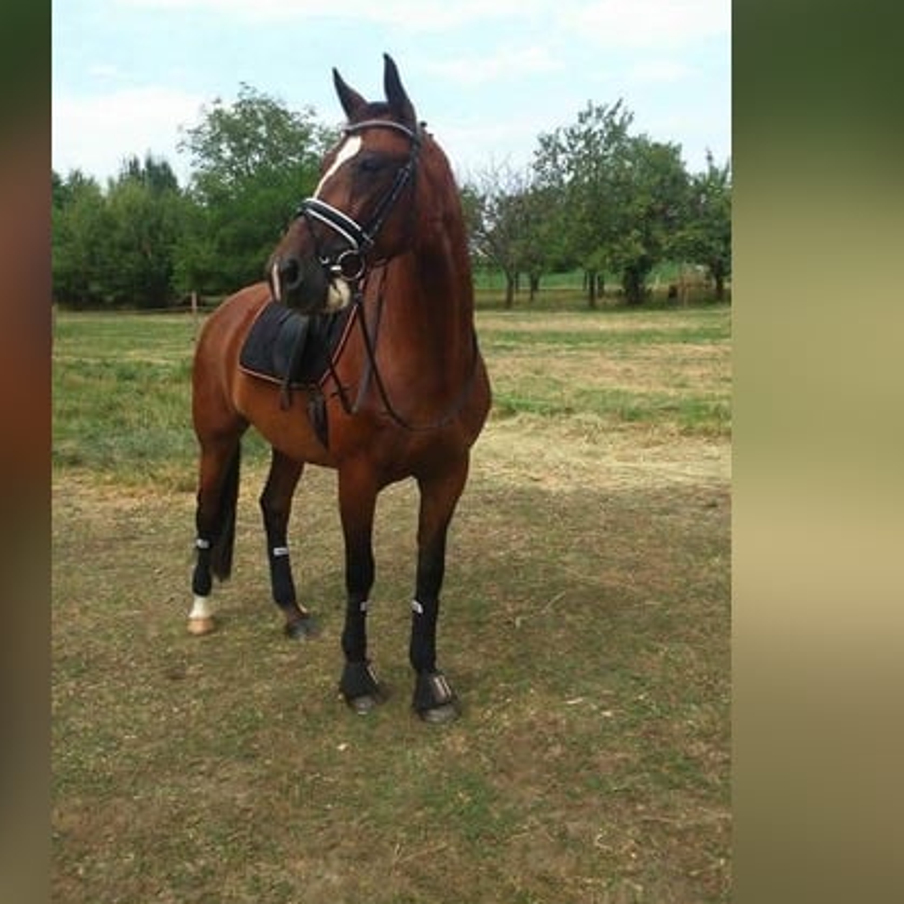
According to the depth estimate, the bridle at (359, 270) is 302 centimeters from the camera.
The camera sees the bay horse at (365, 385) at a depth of 339 centimeters.
